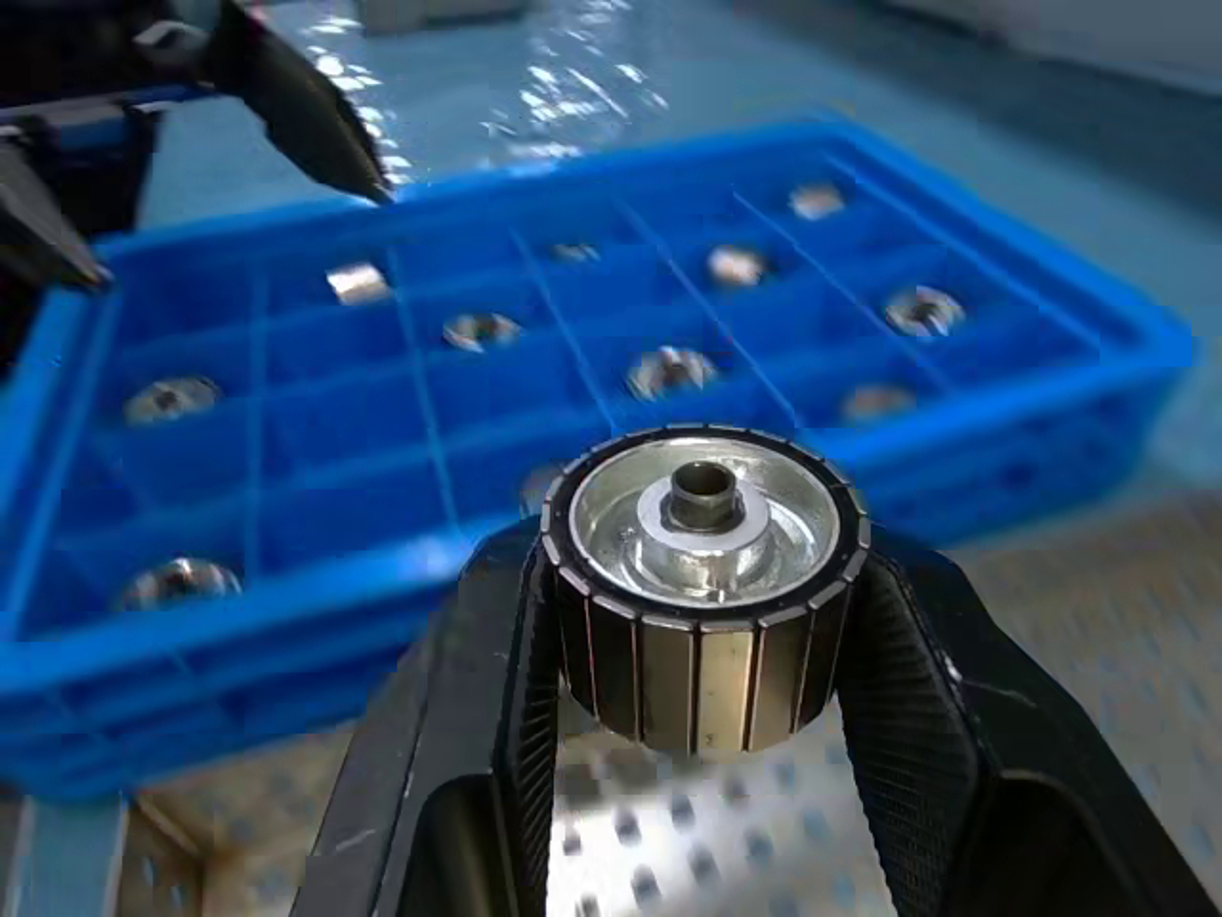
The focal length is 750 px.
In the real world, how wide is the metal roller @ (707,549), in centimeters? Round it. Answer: ~3 cm
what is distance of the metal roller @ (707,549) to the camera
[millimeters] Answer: ~76 mm
